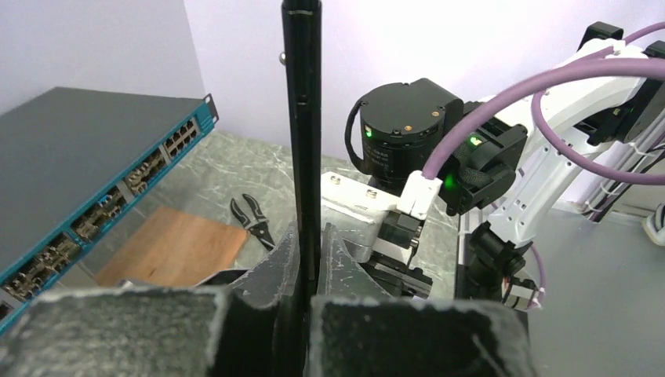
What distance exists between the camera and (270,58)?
795 millimetres

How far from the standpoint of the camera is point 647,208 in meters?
0.77

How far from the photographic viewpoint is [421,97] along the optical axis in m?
0.23

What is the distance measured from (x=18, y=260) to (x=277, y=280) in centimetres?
31.4

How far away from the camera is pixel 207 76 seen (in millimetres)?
880

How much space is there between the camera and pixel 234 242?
0.69 meters

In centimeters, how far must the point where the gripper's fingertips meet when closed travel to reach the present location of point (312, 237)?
5.5

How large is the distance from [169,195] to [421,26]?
2.151 feet

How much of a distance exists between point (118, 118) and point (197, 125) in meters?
0.10

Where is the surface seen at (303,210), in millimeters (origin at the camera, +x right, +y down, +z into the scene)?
(-7, 5, 86)

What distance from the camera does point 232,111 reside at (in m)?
0.93

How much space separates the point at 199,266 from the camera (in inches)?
25.25

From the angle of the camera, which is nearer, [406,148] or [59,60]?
[406,148]

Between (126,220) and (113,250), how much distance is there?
82 mm

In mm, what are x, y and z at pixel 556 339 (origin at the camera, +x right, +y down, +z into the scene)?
(383, 254, 570)

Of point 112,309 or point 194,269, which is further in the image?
point 194,269

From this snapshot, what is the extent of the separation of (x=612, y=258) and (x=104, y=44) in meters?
1.08

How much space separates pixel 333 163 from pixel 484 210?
383 millimetres

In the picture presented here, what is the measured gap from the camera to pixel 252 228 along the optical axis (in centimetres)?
71.9

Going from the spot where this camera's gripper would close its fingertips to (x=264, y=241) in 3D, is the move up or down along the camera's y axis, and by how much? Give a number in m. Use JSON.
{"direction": "down", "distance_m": 0.087}

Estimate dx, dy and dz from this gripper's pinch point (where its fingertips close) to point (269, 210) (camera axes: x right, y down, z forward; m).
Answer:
(-0.134, 0.028, 0.616)

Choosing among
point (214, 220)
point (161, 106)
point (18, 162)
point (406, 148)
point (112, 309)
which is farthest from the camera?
point (214, 220)

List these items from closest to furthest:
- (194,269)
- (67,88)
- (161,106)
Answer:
(161,106), (67,88), (194,269)

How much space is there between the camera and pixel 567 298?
627 millimetres

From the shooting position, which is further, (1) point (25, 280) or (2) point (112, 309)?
(1) point (25, 280)

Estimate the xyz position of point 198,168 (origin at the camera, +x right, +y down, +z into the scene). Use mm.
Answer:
(-338, -56, 858)

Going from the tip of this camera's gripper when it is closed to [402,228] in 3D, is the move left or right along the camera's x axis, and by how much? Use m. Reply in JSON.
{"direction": "right", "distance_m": 0.040}
